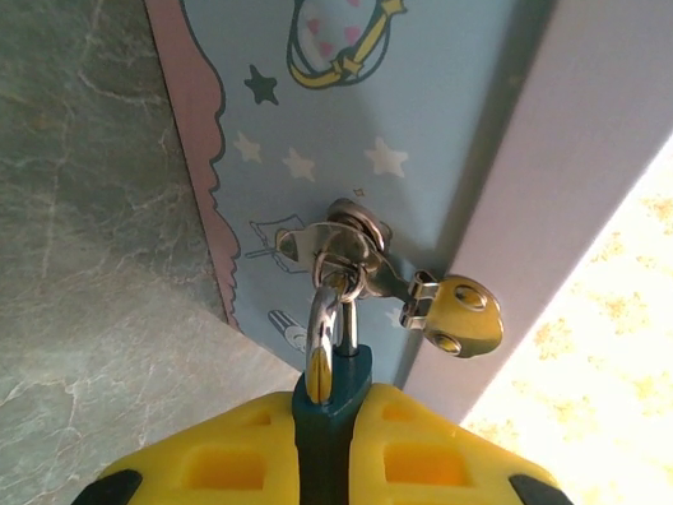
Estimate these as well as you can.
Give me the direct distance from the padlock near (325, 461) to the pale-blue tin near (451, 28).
2.5 in.
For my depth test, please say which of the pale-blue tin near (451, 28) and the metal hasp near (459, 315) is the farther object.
The metal hasp.
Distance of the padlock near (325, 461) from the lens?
3.1 in.
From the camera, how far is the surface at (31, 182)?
3.0 in.
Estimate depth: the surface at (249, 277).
4.8 in.
